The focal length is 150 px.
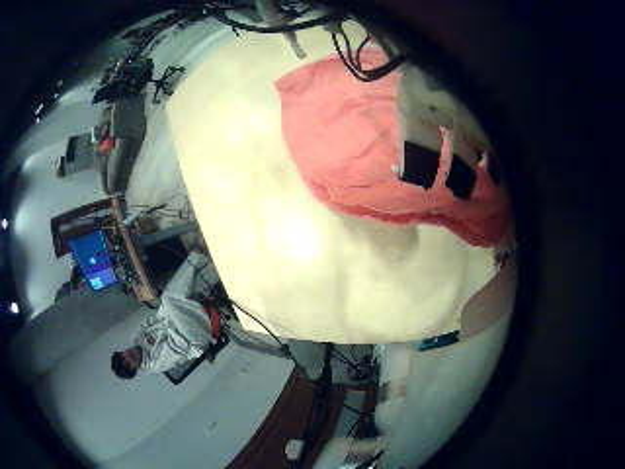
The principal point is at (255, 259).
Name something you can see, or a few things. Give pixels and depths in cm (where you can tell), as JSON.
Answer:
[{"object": "garment", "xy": [381, 147]}, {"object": "pale table", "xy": [295, 255], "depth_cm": 25.3}]

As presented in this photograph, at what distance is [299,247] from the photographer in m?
0.24

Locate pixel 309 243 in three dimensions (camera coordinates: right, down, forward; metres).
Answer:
(0.089, -0.028, 0.231)

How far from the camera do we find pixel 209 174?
0.28m

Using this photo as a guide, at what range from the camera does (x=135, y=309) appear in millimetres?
1714

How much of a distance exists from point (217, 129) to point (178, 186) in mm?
1646

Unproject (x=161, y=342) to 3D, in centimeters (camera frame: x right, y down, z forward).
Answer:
(-71.7, 63.2, 89.6)

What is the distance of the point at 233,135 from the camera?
219mm

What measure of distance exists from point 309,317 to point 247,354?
1934 millimetres

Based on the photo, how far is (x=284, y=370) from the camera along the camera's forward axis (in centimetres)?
140.0

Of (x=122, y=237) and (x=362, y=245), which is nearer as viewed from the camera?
(x=362, y=245)

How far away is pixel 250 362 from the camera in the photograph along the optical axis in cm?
165.7

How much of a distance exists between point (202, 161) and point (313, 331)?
1.506 ft

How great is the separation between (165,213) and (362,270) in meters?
2.34

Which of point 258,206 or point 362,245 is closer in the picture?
point 362,245

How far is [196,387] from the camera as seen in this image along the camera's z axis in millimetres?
1370

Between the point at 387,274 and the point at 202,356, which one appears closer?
the point at 387,274

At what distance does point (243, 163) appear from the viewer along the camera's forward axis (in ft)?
0.77
